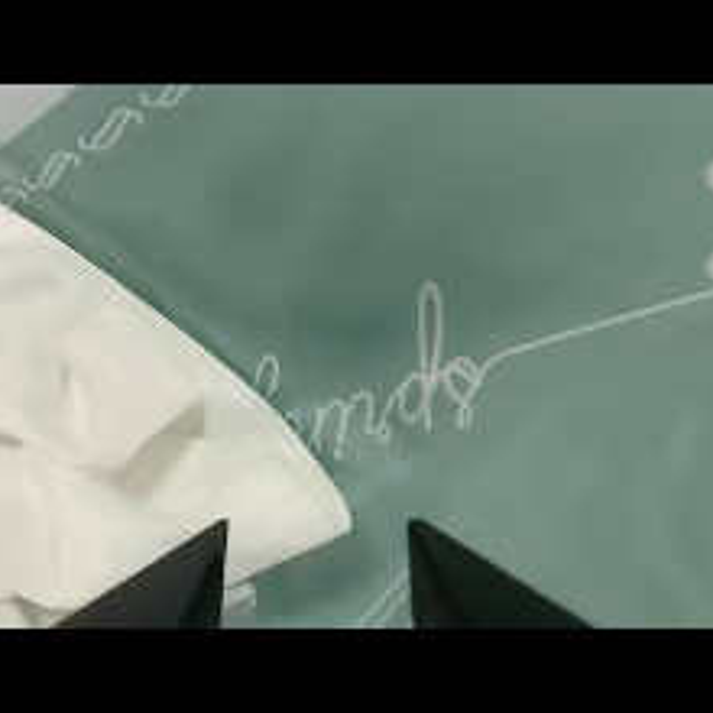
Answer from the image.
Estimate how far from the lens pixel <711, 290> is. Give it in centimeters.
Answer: That's 19.2 centimeters.
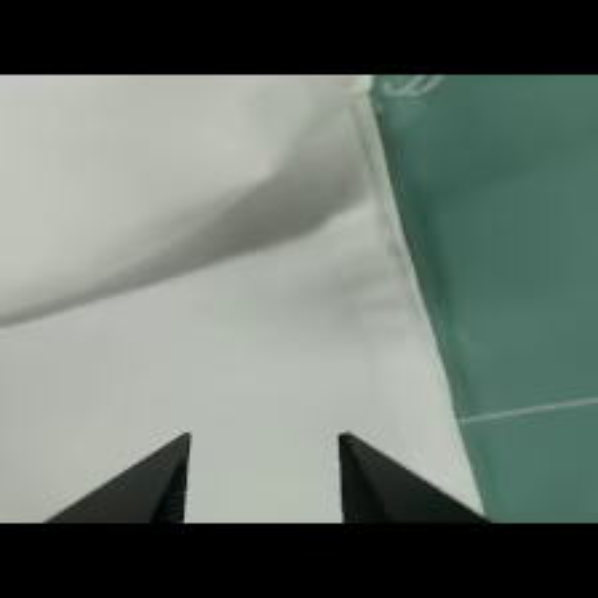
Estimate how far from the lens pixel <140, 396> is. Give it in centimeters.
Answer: That's 31.6 centimeters.
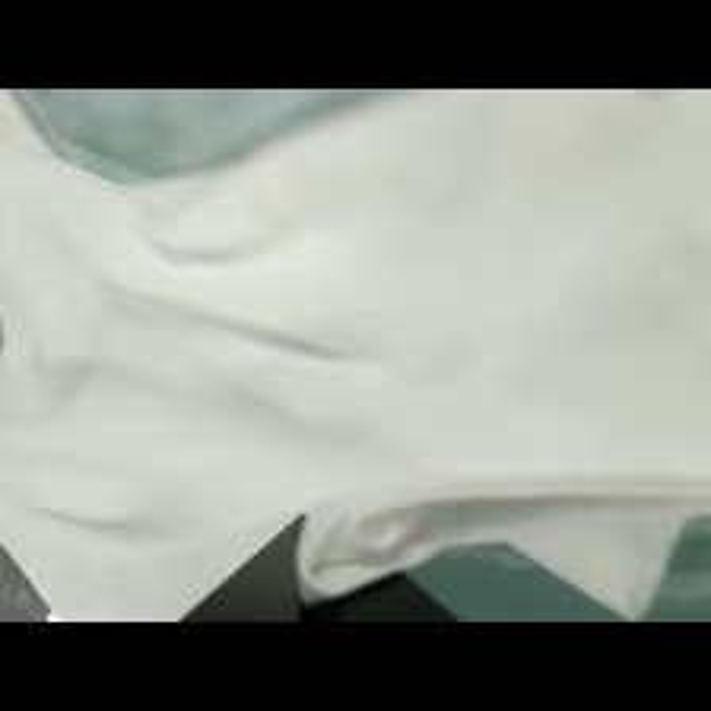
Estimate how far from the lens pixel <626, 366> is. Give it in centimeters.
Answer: That's 27.9 centimeters.
